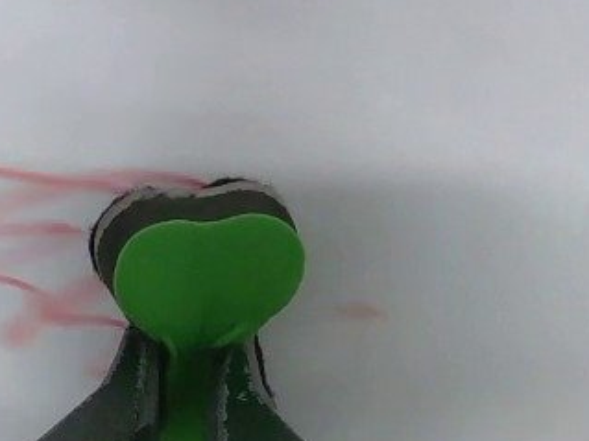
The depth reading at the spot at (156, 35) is 18.2 centimeters.
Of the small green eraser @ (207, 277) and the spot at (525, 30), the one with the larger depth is the spot at (525, 30).
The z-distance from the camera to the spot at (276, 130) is 19.3 centimeters.
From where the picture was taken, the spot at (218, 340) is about 12.9 centimeters away.
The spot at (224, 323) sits 12.9 centimeters from the camera.
